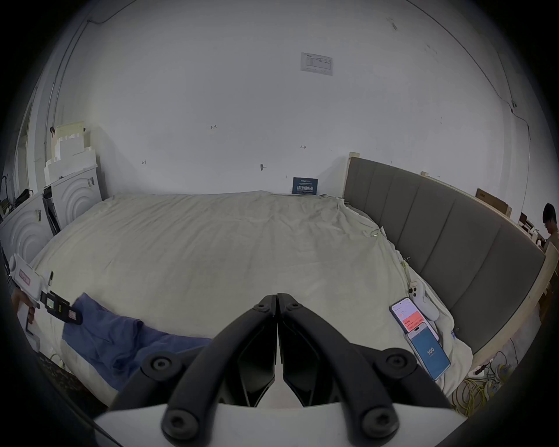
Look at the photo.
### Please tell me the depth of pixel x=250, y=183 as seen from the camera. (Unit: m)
1.128 metres

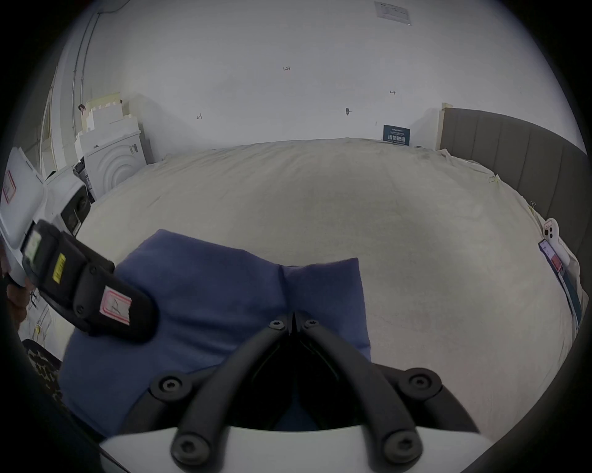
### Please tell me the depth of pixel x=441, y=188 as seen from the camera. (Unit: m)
0.283 metres

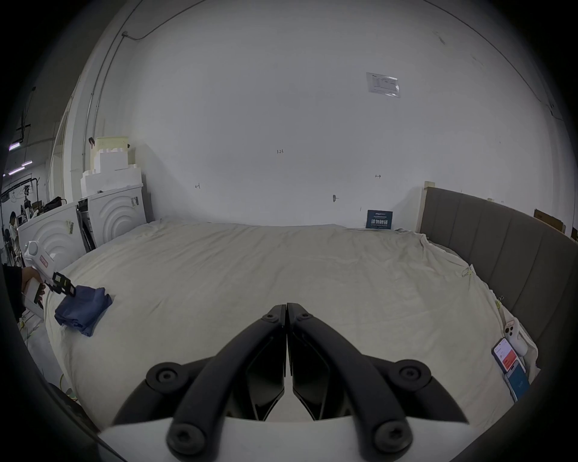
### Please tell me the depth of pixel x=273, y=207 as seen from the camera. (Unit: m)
1.099 metres

